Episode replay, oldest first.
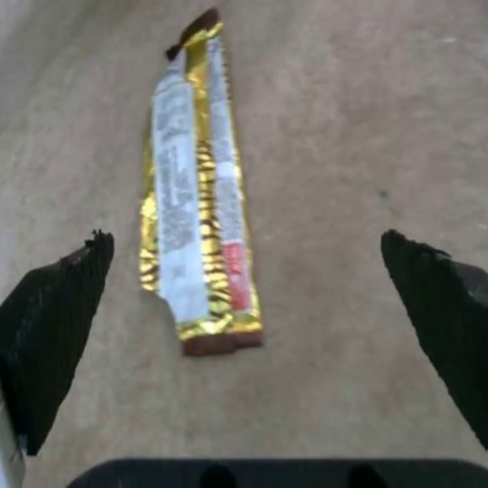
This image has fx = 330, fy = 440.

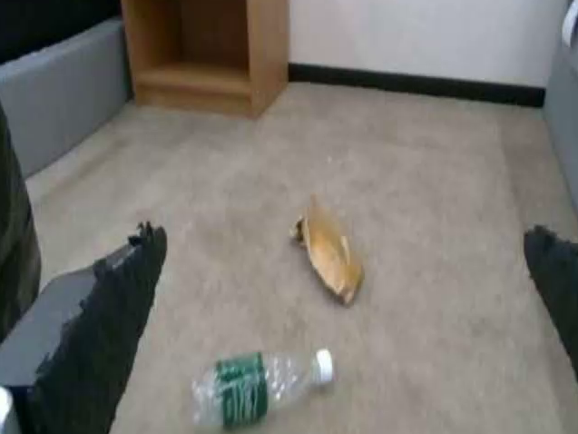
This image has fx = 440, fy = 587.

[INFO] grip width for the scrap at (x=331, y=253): 0.072 meters
